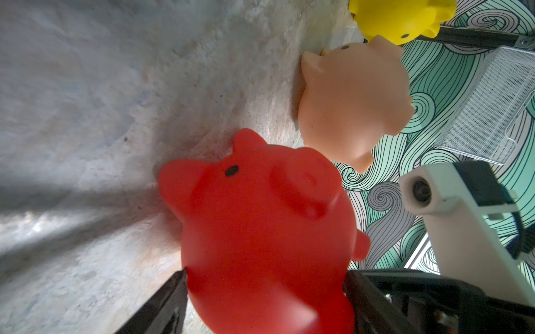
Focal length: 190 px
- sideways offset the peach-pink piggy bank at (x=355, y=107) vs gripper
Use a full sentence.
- The left-right offset of the peach-pink piggy bank at (x=355, y=107) with respect to the end effector is 85mm to the right.
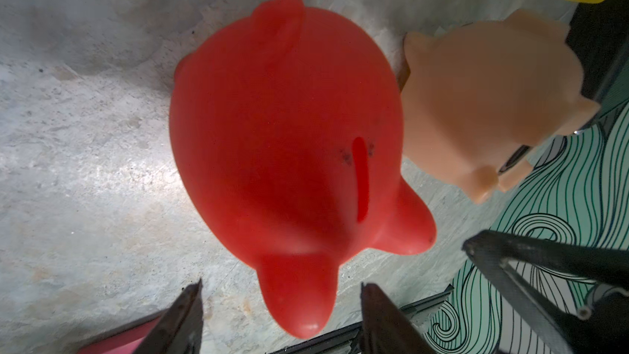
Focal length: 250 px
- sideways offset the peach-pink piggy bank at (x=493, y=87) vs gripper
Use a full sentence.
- The left-right offset of the peach-pink piggy bank at (x=493, y=87) with respect to the end effector is 130mm to the right.
